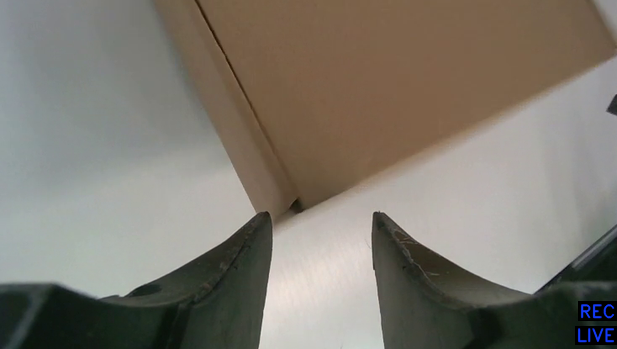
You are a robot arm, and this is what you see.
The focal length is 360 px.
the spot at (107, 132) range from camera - 8.5 inches
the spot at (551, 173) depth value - 15.3 inches
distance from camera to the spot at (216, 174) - 9.6 inches
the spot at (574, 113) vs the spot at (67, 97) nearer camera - the spot at (67, 97)
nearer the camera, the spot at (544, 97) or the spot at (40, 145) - the spot at (40, 145)
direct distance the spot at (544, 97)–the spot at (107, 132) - 16.3 inches
